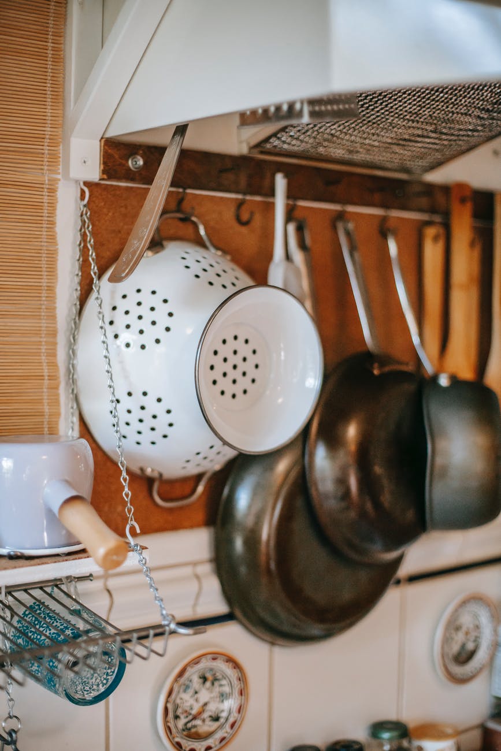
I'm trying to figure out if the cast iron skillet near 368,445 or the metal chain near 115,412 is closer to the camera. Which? The metal chain.
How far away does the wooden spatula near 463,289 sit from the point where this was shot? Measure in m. 1.341 m.
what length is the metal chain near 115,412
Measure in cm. 41.5 cm.
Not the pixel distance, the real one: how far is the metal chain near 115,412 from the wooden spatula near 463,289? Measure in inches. 21.7 in.
